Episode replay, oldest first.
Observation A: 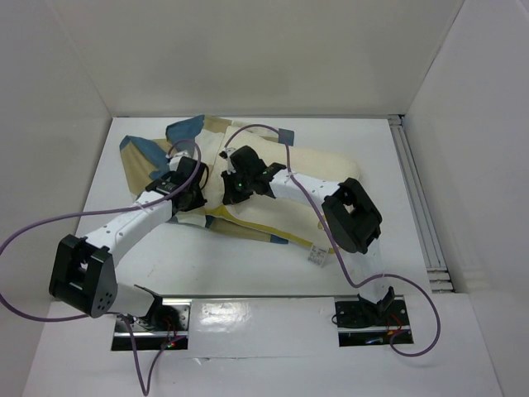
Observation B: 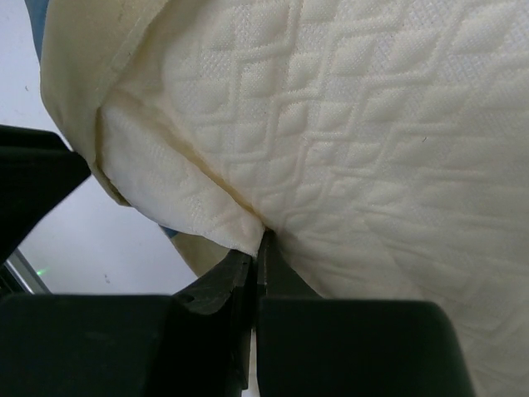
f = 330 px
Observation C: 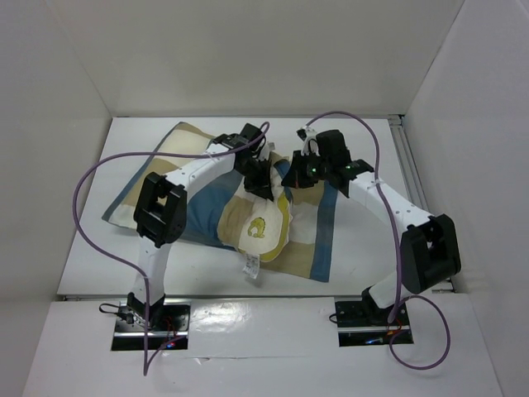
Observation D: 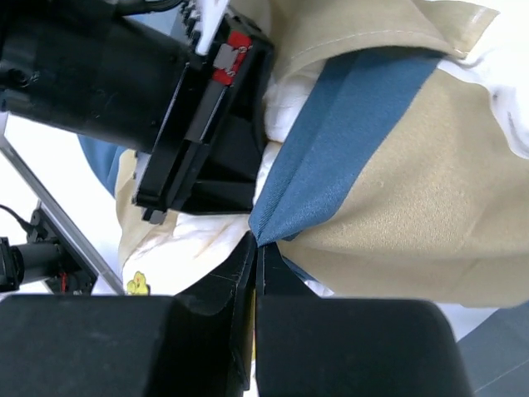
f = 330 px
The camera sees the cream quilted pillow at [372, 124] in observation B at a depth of 3.7 in.
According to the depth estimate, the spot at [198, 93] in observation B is 4.1 in from the camera.
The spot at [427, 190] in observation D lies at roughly 4.8 in from the camera.
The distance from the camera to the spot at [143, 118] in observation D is 5.3 in.
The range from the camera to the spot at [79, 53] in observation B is 4.2 in.
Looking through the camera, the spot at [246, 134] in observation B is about 4.2 in away.
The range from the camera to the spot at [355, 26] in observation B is 3.3 in.
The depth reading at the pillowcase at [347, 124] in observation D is 4.9 in.
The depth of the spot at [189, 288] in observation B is 3.3 in.
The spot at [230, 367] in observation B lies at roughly 2.4 in from the camera.
